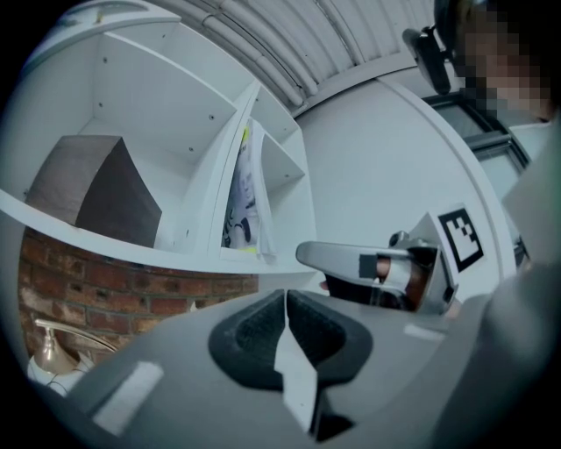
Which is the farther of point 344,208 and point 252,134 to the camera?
point 344,208

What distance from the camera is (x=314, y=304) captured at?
7.4cm

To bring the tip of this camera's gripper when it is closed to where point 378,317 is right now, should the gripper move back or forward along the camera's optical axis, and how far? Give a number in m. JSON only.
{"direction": "back", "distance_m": 0.063}

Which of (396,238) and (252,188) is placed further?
(252,188)

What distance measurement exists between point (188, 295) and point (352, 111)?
146.7 centimetres

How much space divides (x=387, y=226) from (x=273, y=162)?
0.555 metres

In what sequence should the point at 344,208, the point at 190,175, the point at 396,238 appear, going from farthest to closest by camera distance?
the point at 344,208 > the point at 190,175 > the point at 396,238

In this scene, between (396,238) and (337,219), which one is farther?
(337,219)

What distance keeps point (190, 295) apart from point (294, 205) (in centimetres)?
43.5

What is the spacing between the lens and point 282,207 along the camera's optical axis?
467mm

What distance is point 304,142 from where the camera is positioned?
1.020m

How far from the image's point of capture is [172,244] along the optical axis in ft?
0.849

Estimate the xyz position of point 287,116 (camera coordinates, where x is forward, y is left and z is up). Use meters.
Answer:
(0.496, -0.016, 0.481)

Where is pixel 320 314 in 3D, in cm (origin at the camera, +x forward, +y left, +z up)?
(6.4, -2.0, -5.0)

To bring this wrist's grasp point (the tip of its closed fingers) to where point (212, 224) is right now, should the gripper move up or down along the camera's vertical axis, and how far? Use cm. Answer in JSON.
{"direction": "up", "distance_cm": 5.2}

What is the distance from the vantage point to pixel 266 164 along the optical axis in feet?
1.294

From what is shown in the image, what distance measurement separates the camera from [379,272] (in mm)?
91

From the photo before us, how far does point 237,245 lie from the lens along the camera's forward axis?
228mm

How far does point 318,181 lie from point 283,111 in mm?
464

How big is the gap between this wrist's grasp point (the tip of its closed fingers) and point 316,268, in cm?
2.5

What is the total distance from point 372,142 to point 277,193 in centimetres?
70.1

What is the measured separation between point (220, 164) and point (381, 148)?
86.2 cm

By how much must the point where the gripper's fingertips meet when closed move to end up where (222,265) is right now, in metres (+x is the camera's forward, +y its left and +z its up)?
(0.035, 0.082, 0.004)

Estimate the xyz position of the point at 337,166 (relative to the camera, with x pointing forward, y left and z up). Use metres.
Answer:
(0.763, -0.331, 0.363)

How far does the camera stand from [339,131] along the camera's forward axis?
0.825 metres

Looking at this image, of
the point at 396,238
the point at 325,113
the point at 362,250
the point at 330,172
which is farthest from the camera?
the point at 325,113

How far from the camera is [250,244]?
0.686ft
